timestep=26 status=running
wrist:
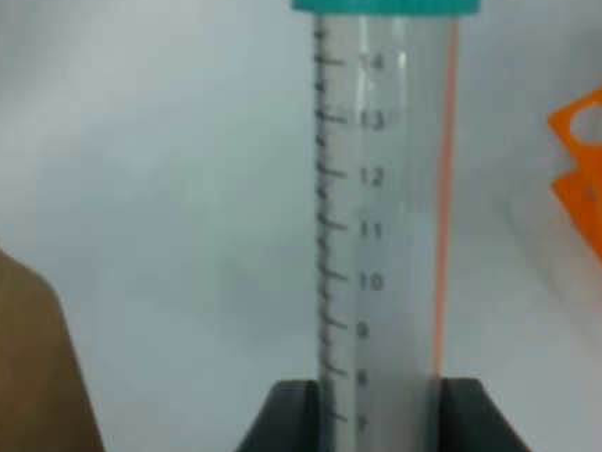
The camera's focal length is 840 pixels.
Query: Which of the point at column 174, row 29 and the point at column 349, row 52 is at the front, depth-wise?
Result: the point at column 349, row 52
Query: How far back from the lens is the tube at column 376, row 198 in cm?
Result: About 9.4 cm.
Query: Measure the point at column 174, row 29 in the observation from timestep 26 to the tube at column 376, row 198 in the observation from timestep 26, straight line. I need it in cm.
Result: My estimate is 35.2 cm.
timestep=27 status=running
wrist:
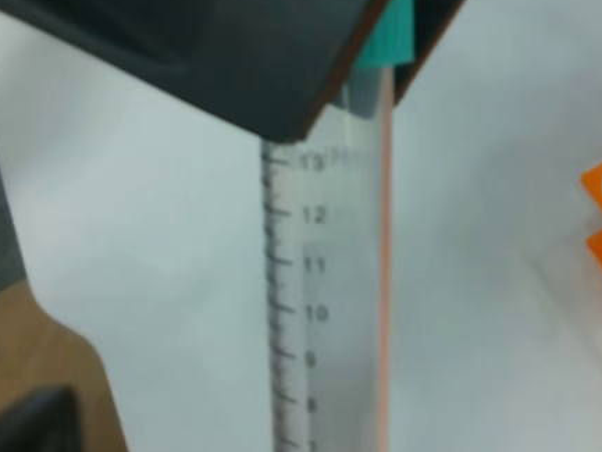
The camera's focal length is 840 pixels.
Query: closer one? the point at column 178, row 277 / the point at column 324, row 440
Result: The point at column 324, row 440 is nearer the lens.
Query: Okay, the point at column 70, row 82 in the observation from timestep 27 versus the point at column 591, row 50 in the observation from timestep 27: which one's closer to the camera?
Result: The closer one is the point at column 591, row 50 in the observation from timestep 27.
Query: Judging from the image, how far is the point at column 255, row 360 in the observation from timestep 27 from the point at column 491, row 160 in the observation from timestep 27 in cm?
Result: The distance is about 13.5 cm.
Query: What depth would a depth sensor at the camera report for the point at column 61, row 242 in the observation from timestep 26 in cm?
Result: 39.4 cm.
